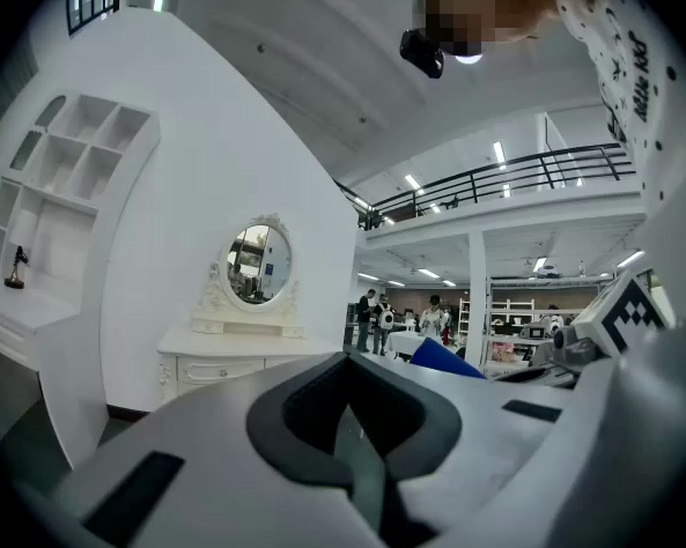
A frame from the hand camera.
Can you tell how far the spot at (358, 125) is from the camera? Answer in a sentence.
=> Seen from the camera, the spot at (358, 125) lies at a depth of 367.0 cm.
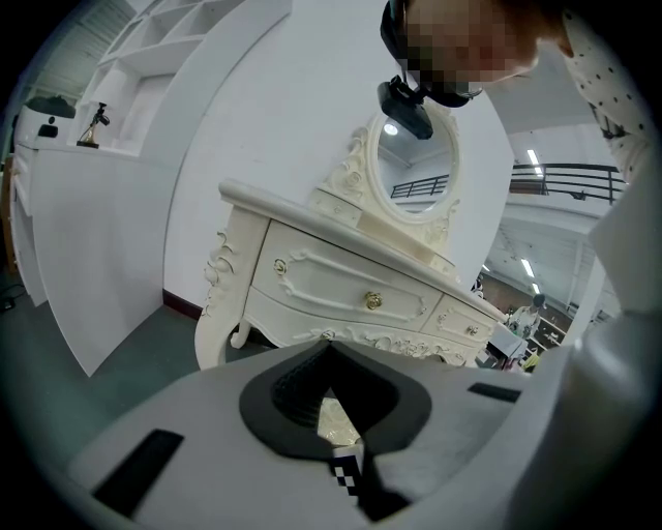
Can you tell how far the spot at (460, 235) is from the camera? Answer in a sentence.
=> Seen from the camera, the spot at (460, 235) lies at a depth of 73.5 cm.
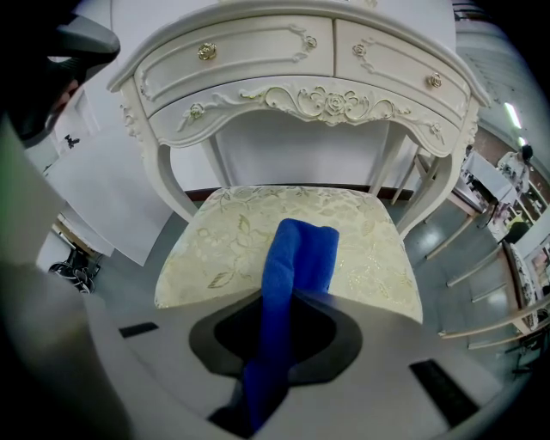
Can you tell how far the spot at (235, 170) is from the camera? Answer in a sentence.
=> Seen from the camera, the spot at (235, 170) lies at a depth of 74.3 cm.
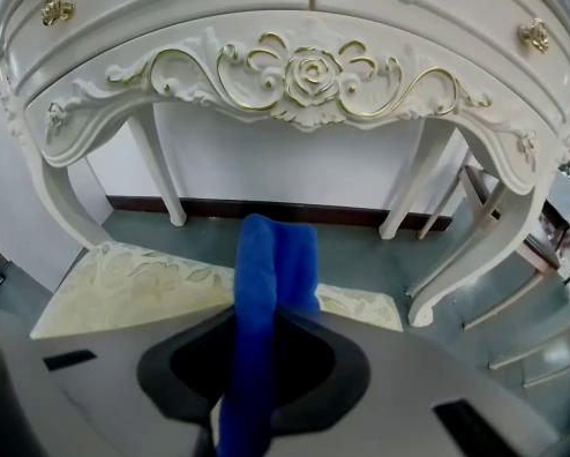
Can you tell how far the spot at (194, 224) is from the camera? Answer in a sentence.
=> Seen from the camera, the spot at (194, 224) lies at a depth of 73.4 cm.
